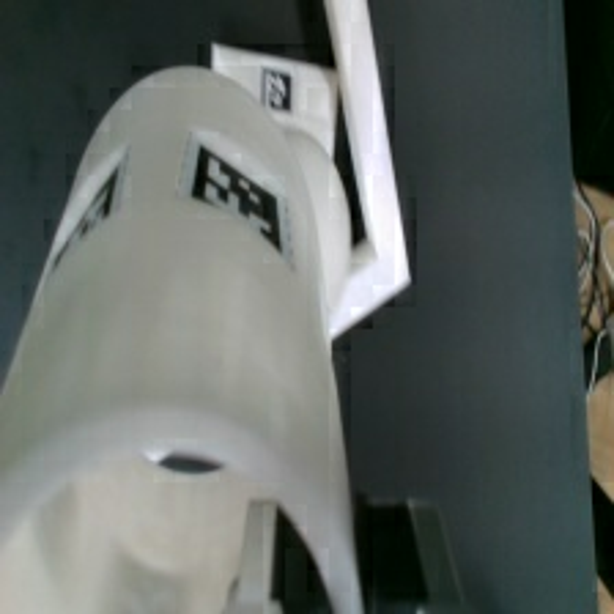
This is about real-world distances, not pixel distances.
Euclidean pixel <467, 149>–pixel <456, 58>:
1.6 in.
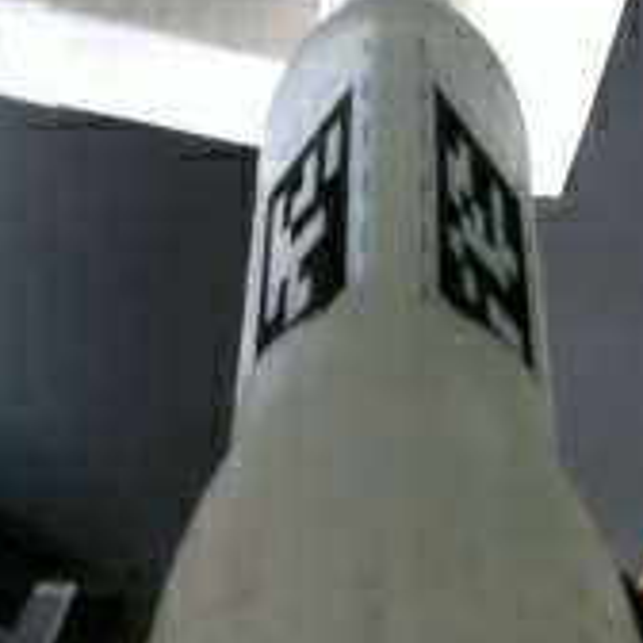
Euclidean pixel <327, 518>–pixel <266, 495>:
0.3 in.
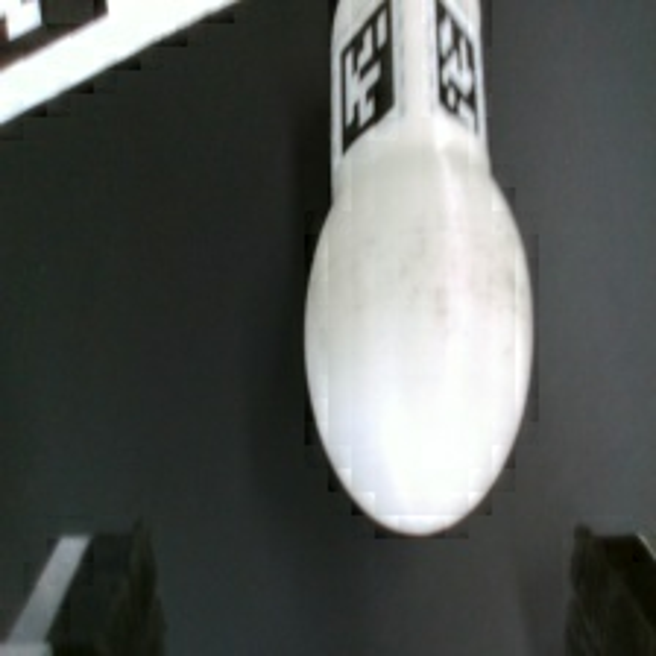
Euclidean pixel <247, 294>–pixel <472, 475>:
3.4 in.
